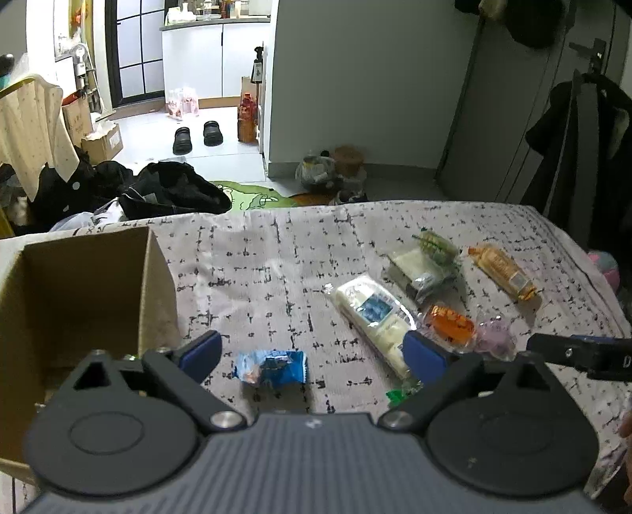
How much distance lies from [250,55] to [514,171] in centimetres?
199.2

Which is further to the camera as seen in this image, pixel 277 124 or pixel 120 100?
pixel 120 100

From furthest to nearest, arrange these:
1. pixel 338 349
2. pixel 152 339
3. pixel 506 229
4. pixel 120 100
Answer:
pixel 120 100 → pixel 506 229 → pixel 338 349 → pixel 152 339

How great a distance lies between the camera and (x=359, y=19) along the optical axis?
867 mm

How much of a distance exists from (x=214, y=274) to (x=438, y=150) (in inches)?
57.69

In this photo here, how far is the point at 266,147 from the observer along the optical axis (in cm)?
134.0

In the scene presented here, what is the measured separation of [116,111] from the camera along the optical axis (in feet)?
6.748

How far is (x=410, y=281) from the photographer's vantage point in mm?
310

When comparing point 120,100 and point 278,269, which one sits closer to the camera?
point 278,269

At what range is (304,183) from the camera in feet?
4.039

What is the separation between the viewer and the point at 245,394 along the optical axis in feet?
0.745

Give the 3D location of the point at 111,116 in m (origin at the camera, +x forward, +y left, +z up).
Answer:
(2.004, 1.882, 1.368)

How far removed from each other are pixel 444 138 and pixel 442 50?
485mm

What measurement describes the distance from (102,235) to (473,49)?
1.579 metres

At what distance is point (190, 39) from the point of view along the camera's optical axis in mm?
1599

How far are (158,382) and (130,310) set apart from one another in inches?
9.24

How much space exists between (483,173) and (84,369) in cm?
144.9

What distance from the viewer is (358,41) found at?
94.3 cm

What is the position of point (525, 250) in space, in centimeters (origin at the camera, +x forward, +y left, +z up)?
(38.5, -34.2, 2.0)

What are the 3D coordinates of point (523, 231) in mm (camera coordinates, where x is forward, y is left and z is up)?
(415, -364, 56)

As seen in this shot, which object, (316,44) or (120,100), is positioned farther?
(120,100)

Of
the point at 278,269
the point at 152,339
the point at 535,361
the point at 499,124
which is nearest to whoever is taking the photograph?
the point at 535,361

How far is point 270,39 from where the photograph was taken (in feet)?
3.228
